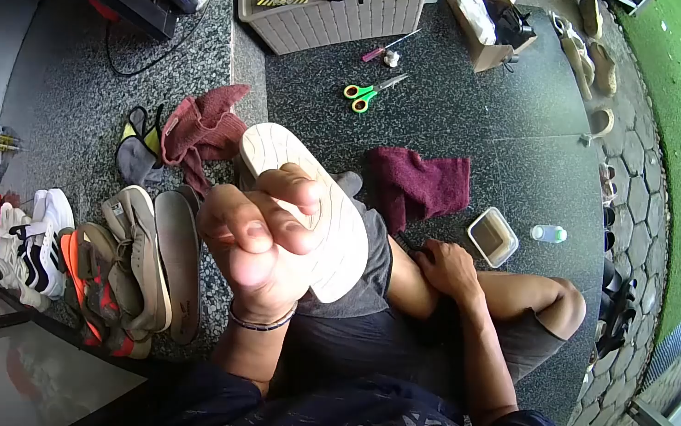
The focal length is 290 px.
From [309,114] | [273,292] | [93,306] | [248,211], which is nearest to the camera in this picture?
[248,211]

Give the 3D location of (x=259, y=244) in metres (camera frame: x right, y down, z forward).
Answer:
(-0.034, 0.014, 0.116)

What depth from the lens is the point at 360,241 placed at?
1.326 ft

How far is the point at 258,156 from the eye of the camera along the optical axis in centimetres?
37.5

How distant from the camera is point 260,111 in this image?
56.0 cm

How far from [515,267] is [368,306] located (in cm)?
52.5

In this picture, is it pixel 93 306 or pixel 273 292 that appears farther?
pixel 93 306

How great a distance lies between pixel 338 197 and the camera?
15.55 inches

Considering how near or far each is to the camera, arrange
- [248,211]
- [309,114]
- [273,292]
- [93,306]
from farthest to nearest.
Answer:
[309,114], [93,306], [273,292], [248,211]

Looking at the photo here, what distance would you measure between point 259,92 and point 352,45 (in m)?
0.247

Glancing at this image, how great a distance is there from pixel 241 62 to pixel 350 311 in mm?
496

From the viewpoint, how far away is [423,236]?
0.570 meters

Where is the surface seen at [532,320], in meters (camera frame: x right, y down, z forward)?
(0.347, 0.194, 0.396)

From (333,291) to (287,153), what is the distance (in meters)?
0.204

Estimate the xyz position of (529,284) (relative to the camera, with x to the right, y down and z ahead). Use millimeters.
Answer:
(349, 133, 426)

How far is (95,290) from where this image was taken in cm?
37.8

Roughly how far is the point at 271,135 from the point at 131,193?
11.07 inches

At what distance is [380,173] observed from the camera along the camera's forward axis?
1.799ft

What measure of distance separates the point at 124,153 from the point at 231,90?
24.8 centimetres

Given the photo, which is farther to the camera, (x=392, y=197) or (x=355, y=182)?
(x=392, y=197)

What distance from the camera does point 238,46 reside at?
46.9 centimetres

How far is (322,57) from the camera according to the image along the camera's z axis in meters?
0.594
